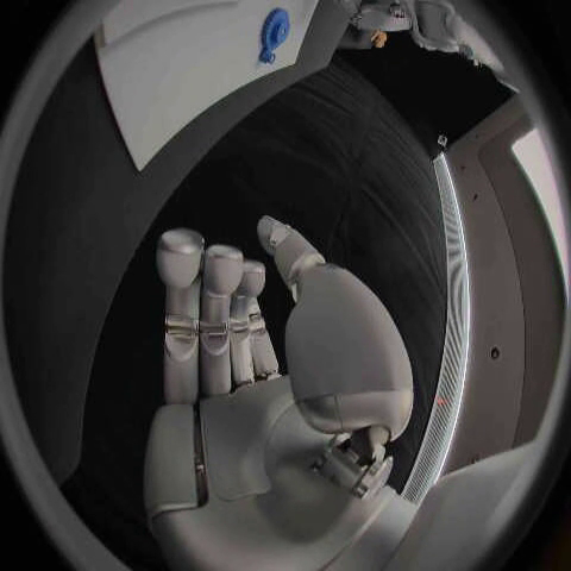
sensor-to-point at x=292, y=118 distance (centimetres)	72
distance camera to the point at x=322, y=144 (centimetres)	78
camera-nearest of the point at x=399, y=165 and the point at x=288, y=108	point at x=288, y=108
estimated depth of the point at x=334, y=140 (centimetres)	81
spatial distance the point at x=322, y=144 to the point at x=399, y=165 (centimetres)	90
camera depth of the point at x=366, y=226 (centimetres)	86
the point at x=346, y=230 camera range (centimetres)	80
